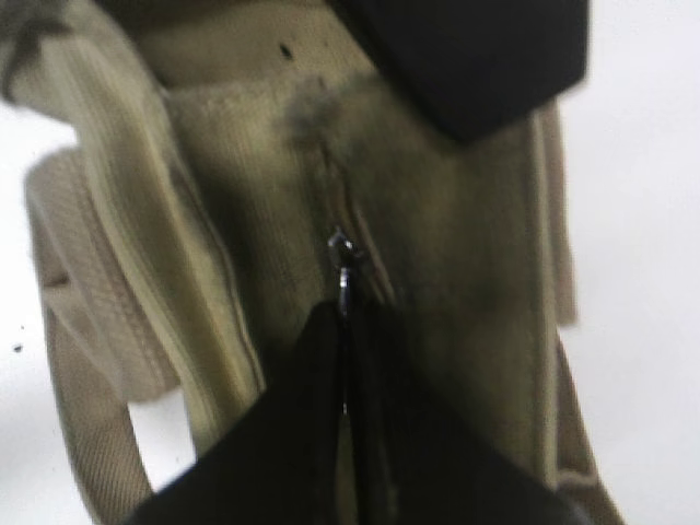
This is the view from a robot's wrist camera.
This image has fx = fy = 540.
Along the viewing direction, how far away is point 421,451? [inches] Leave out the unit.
2.7
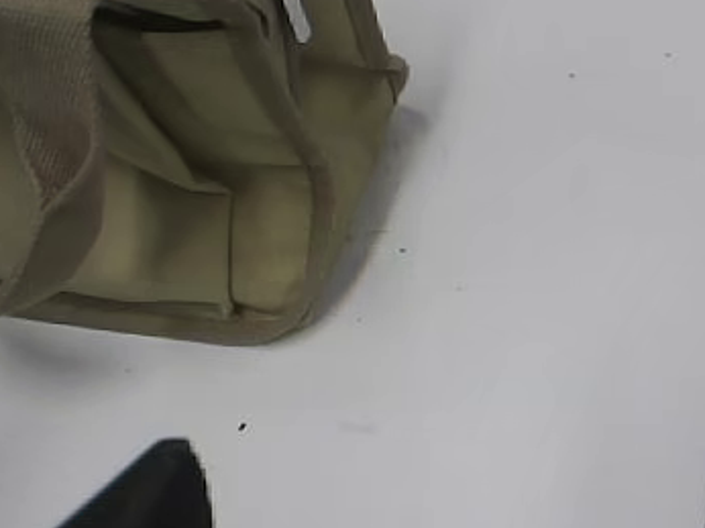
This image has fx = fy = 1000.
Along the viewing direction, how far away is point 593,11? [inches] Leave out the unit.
18.9
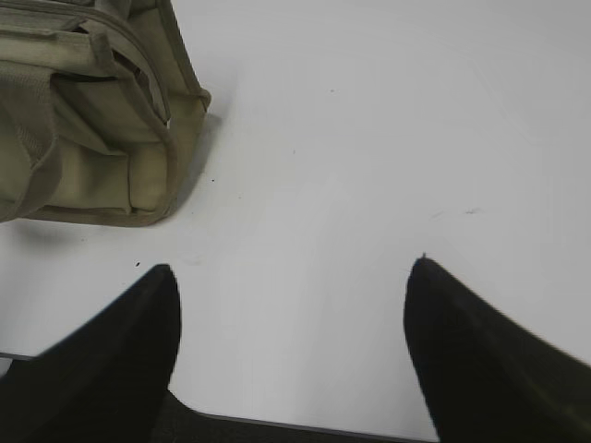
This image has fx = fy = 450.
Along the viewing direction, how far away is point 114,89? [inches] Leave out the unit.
11.1
